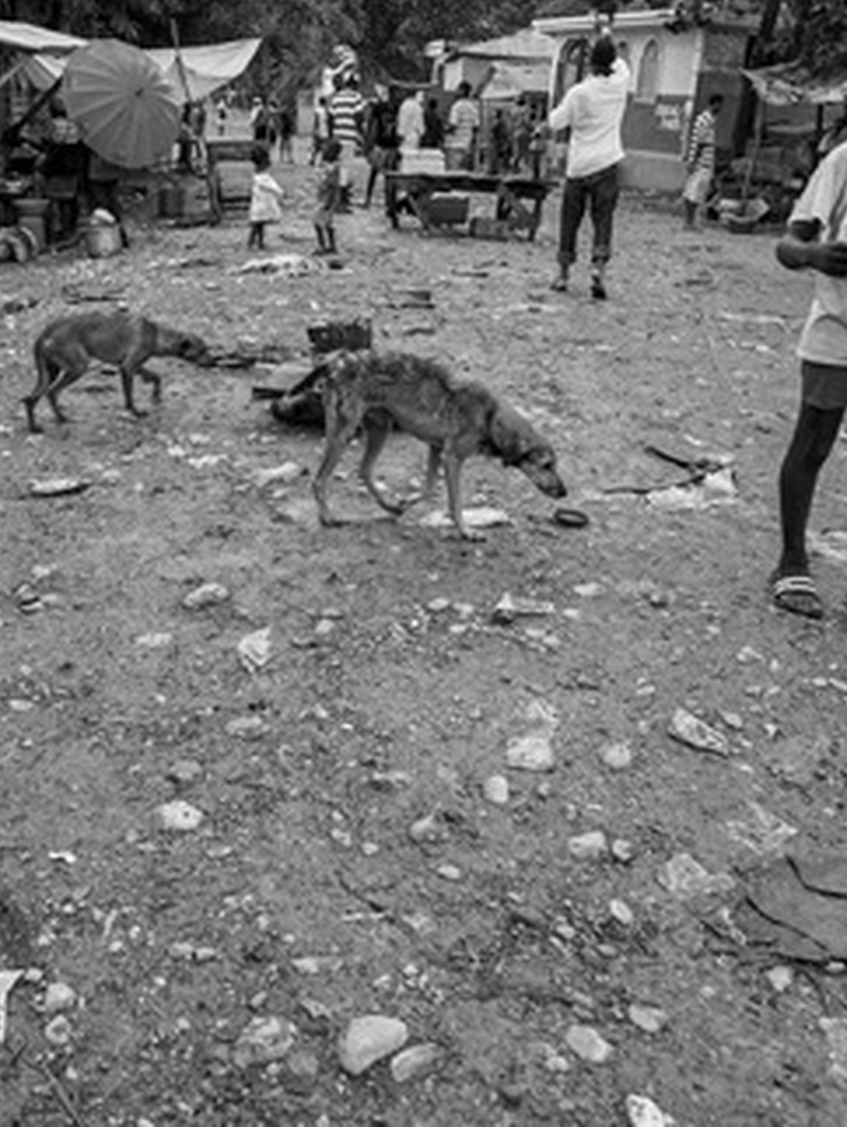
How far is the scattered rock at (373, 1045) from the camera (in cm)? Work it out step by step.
Edge pixels: (337, 1043), (408, 1043)
Real span ≈ 14.7 cm
Span in pixels = 408 − 337 = 71 px
Focal length ≈ 1210 px
Depth = focal length × real span ÷ span in pixels = 1210 × 14.7 ÷ 71 = 250.5 cm
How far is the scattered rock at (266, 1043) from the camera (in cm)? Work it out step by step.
Edge pixels: (235, 1040), (296, 1040)
Real span ≈ 12.6 cm
Span in pixels = 296 − 235 = 61 px
Depth = focal length × real span ÷ span in pixels = 1210 × 12.6 ÷ 61 = 249.9 cm
